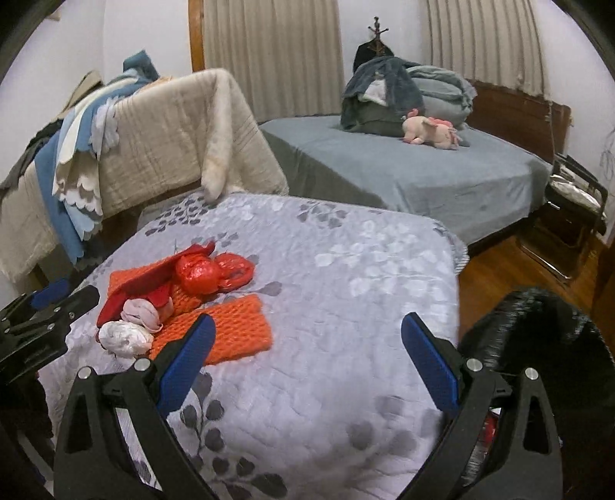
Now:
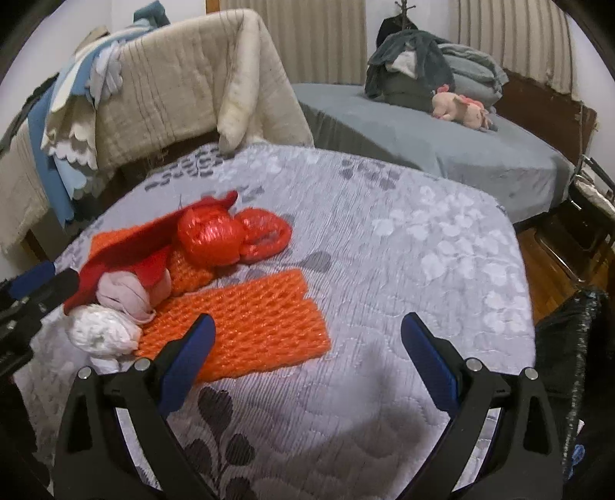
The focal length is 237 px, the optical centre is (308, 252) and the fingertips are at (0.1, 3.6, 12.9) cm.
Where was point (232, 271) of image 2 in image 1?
[214, 298]
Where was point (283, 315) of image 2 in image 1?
[243, 322]
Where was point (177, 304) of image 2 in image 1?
[177, 320]
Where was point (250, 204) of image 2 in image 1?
[226, 248]
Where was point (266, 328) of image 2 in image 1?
[232, 331]
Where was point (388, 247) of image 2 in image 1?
[325, 275]
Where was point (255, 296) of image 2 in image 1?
[226, 312]
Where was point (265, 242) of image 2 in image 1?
[236, 276]
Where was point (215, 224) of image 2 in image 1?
[200, 266]
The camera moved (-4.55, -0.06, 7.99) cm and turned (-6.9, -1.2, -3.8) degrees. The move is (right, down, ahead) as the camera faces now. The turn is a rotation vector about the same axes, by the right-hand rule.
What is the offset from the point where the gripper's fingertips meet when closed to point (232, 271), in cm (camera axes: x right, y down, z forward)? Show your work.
Same point in image 1: (214, 298)
Lens distortion: too large to triangulate
Depth by eye: about 18.5 cm
Right of the camera: about -6.2 cm
Down from the camera: about 1.6 cm
Offset = (right, down, depth) - fingertips = (-6.2, 1.6, 18.5) - (0.1, 3.6, 12.9) = (-6.3, -2.0, 5.6) cm
Between the fingers? no
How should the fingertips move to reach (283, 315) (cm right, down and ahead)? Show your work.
Same point in image 1: (243, 322)
Lens distortion: too large to triangulate
Depth by eye: about 13.8 cm
Right of the camera = (x - centre x) * depth / focal length = (283 - 308) * 13.8 / 237 = -1.5 cm
Down from the camera = (y - centre y) * depth / focal length = (315 - 252) * 13.8 / 237 = 3.7 cm
Offset = (right, down, depth) - fingertips = (-1.5, 3.7, 13.8) - (0.1, 3.6, 12.9) = (-1.6, 0.1, 0.9) cm
Between the fingers? maybe
